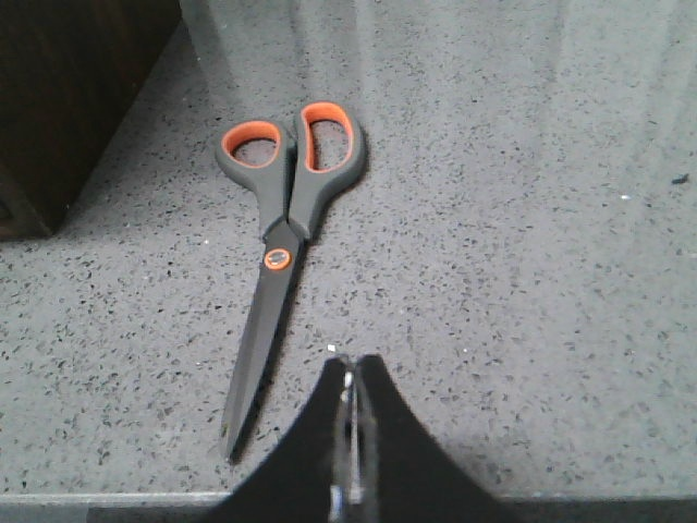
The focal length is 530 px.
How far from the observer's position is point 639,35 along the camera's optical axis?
1.120ft

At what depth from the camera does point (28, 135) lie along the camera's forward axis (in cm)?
24.2

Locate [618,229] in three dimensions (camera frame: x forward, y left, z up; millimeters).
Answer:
(227, -112, 9)

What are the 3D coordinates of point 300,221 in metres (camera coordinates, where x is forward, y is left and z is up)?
(0.236, 0.023, 0.013)

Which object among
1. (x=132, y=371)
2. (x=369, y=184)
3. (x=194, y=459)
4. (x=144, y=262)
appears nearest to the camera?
(x=194, y=459)

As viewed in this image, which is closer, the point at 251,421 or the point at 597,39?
the point at 251,421

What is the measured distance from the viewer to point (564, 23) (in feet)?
1.19

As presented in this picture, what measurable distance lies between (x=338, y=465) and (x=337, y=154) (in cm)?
22.6

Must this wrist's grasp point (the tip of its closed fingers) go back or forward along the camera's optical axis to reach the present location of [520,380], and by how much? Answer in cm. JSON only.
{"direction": "forward", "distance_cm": 6.5}

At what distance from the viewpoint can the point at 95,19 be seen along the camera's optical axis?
29.5cm

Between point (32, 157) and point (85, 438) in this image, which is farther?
point (32, 157)

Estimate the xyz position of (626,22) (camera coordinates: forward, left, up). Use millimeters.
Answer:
(356, -181, 151)

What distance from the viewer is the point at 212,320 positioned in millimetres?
214

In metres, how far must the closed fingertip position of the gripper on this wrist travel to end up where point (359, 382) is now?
0.02

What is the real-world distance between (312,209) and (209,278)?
2.12 inches

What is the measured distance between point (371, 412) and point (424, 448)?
13 mm

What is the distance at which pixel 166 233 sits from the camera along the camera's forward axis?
0.832ft

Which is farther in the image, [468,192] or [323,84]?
[323,84]

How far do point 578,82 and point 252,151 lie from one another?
0.628ft

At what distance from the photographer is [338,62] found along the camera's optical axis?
1.169ft

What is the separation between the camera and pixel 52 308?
22.7 cm

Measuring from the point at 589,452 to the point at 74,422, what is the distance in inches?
6.75

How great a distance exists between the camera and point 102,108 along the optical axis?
301mm

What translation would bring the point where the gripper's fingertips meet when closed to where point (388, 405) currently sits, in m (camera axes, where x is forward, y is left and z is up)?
(-0.027, -0.005, 0.005)

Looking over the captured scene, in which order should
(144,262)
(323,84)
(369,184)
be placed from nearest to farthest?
(144,262) < (369,184) < (323,84)

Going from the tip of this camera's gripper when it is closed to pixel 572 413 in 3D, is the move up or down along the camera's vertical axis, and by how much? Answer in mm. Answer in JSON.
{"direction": "down", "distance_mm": 21}
